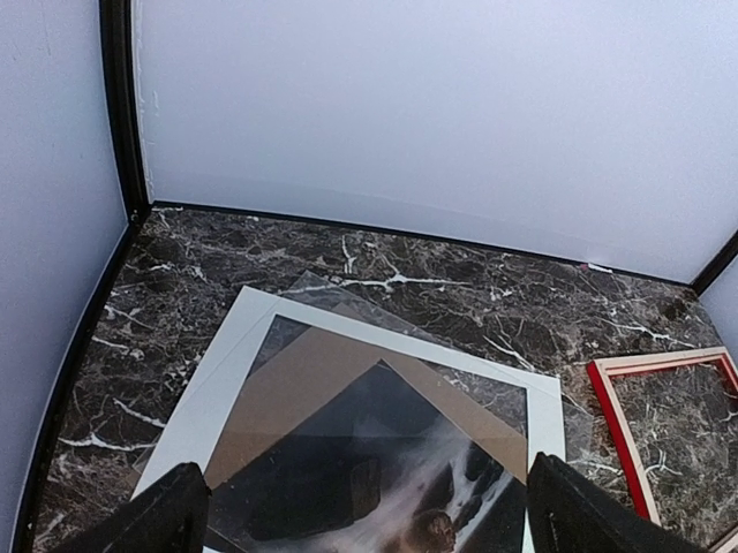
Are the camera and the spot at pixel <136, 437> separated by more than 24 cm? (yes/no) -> Yes
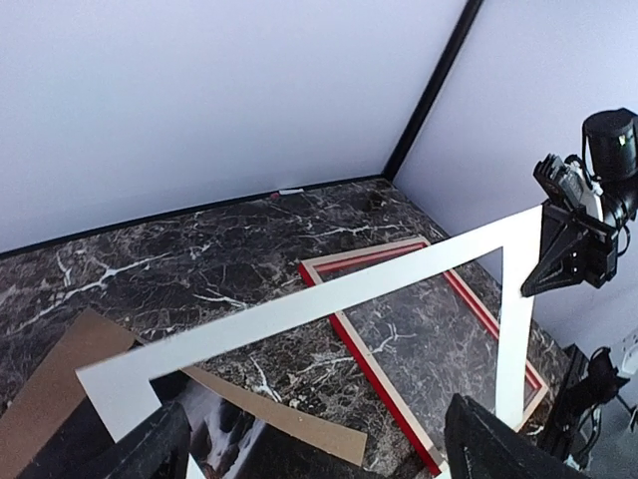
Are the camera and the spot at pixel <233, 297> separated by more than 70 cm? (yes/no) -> No
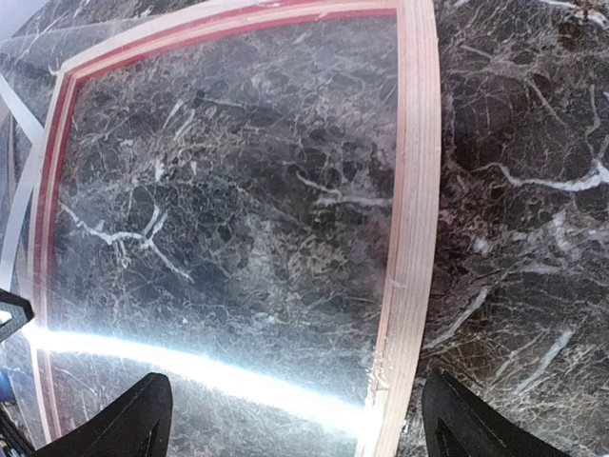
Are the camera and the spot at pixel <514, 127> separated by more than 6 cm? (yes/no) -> Yes
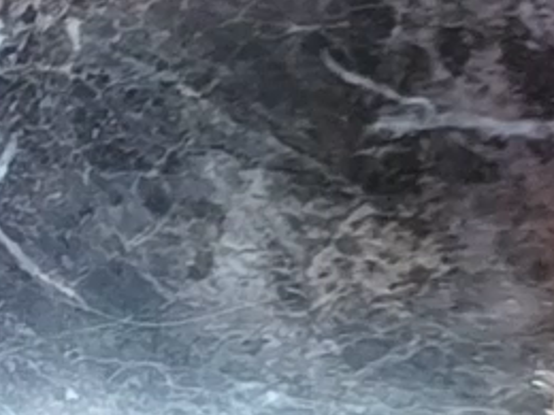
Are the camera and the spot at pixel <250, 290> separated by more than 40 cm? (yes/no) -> No
